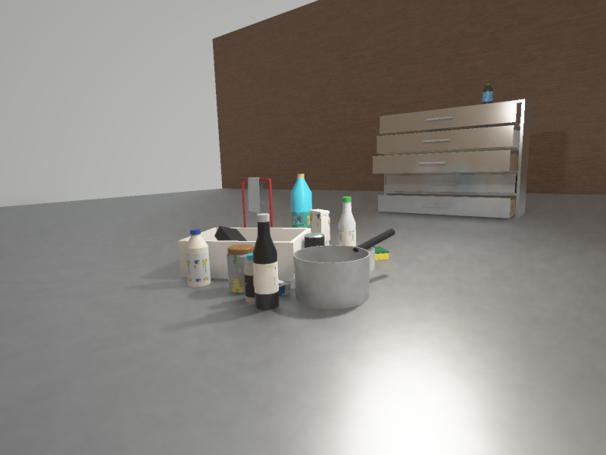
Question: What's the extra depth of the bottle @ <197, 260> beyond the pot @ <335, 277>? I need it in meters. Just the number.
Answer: 0.209

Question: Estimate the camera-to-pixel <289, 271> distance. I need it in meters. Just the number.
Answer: 1.133

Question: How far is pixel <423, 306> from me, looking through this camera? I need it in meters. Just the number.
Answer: 0.903

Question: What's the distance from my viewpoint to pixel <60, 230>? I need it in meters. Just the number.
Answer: 2.330

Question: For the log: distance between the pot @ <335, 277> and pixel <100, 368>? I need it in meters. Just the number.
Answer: 0.509

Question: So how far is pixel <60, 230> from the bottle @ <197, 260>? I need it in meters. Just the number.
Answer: 1.713

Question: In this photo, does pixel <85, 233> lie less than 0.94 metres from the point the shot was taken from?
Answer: No.

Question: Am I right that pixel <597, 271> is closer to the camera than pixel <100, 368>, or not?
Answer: No.

